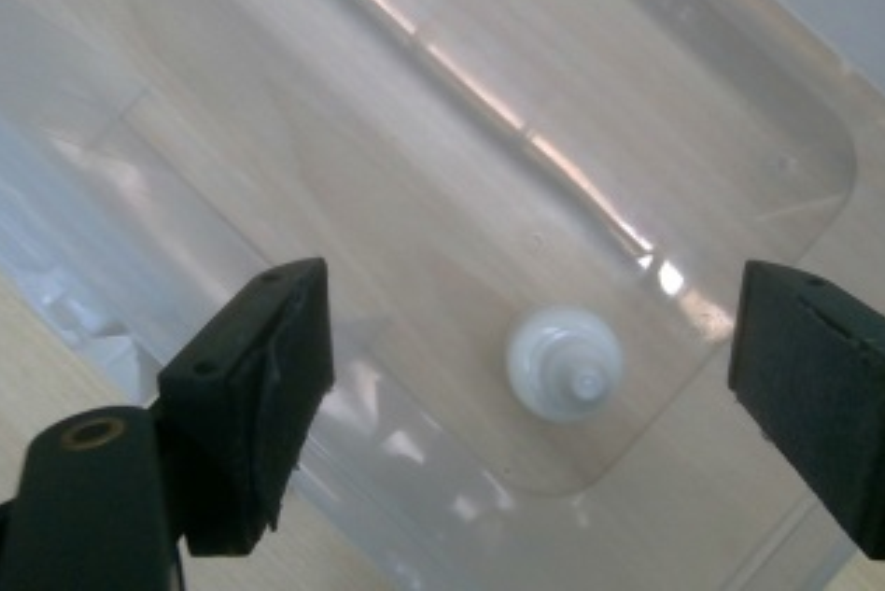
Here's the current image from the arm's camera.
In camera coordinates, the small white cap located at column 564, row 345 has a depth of 0.215 m.
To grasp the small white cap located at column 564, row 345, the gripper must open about 0.039 m.
